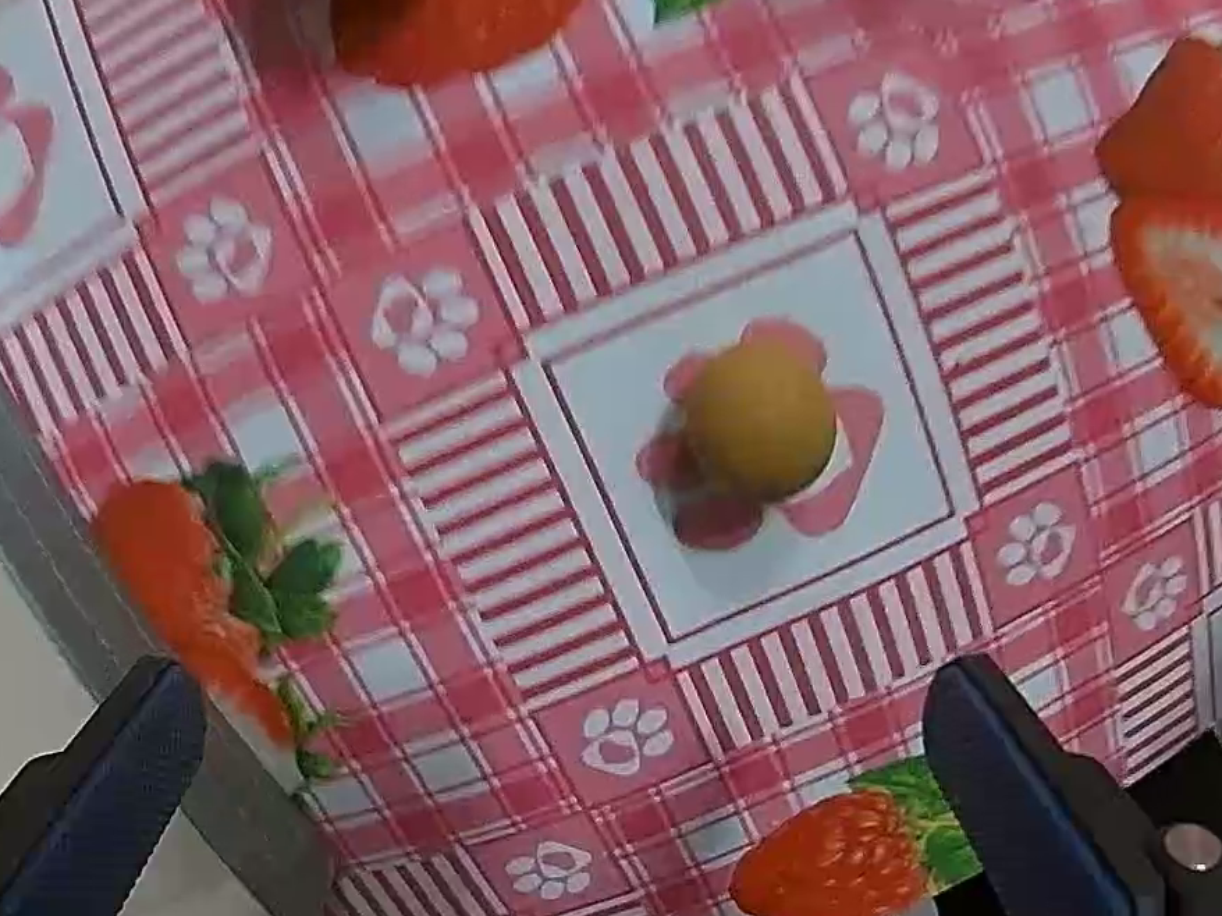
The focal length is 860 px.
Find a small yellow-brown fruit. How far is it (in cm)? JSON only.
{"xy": [756, 409], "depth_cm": 13.7}
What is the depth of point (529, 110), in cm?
14.6
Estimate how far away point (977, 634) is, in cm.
16.6
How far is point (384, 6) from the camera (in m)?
0.14
